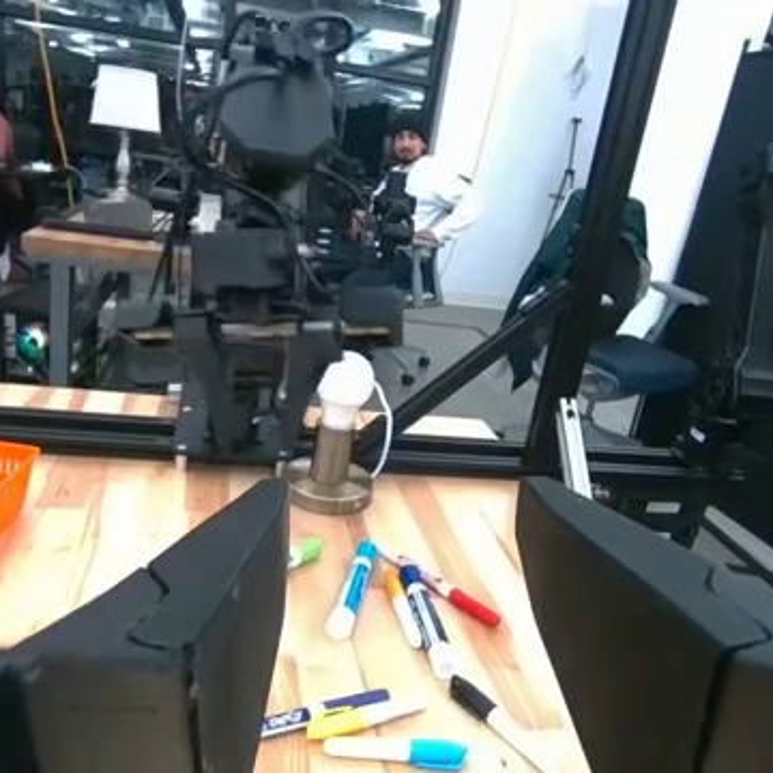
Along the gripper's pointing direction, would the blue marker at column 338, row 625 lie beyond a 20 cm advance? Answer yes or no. Yes
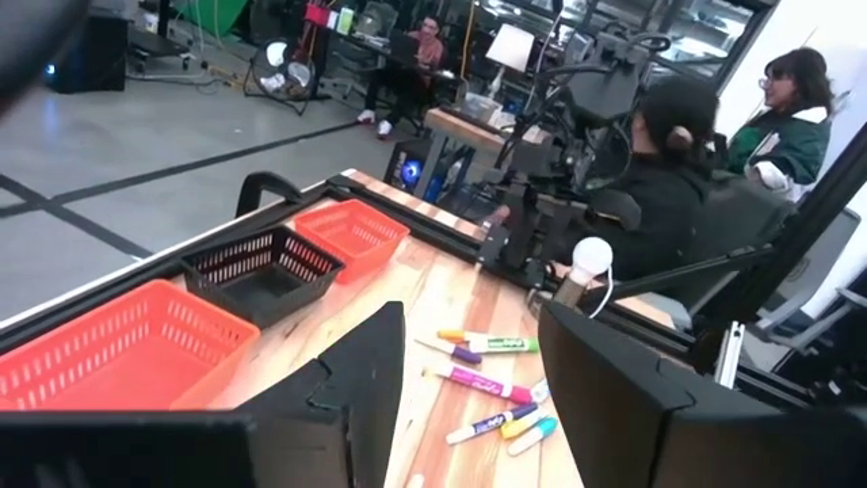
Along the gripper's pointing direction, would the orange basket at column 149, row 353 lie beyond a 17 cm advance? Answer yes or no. Yes
